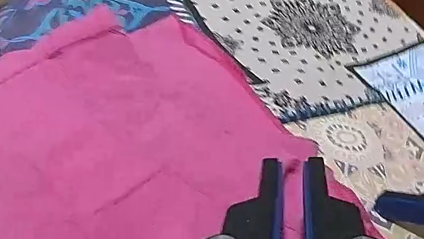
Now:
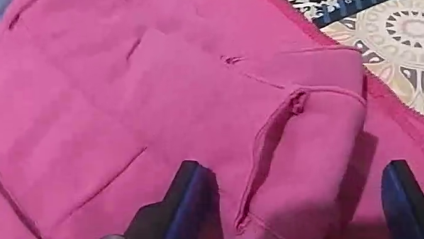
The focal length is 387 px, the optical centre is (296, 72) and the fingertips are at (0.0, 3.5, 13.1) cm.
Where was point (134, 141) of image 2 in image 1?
[155, 164]
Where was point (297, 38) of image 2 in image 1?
[271, 128]
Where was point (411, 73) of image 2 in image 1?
[341, 164]
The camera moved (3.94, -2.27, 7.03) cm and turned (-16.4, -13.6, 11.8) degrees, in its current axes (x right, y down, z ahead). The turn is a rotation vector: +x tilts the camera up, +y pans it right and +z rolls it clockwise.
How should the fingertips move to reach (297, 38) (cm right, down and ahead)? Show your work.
Same point in image 1: (271, 128)
Lens distortion: small
With the camera's turn undone = (271, 128) rotated by (16.4, 13.6, -11.8) degrees = (364, 11)
Shift in x = 364 - 297 = 67 px
Pixels from centre = 364 - 296 = 68 px
Depth = (focal length · move right - pixels from centre · move ahead) / shift = (387 · 3.94 - 68 · 7.03) / 67 = (1524.78 - 478.04) / 67 = 1046.74 / 67 = 15.6 cm
Right of the camera = (x - centre x) · depth / focal length = (297 - 296) · 15.6 / 387 = 0.0 cm
Down from the camera = (y - centre y) · depth / focal length = (38 - 72) · 15.6 / 387 = -1.4 cm
Offset = (right, down, depth) - fingertips = (0.0, -1.4, 15.6) - (0.0, 3.5, 13.1) = (0.0, -4.9, 2.5) cm
Between the fingers? no
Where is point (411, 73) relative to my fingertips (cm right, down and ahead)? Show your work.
Same point in image 1: (341, 164)
Lens distortion: small
With the camera's turn undone = (341, 164) rotated by (16.4, 13.6, -11.8) degrees = (444, 33)
Shift in y = 33 - 73 = -40 px
Pixels from centre = 33 - 72 = -39 px
Depth = (focal length · move down - pixels from centre · move ahead) / shift = (387 · (-2.27) - (-39) · 7.03) / (-40) = (-878.49 - (-274.17)) / (-40) = -604.32 / (-40) = 15.1 cm
Right of the camera = (x - centre x) · depth / focal length = (411 - 296) · 15.1 / 387 = 4.5 cm
Down from the camera = (y - centre y) · depth / focal length = (73 - 72) · 15.1 / 387 = 0.0 cm
Offset = (right, down, depth) - fingertips = (4.5, 0.0, 15.1) - (0.0, 3.5, 13.1) = (4.5, -3.5, 2.0) cm
Between the fingers? no
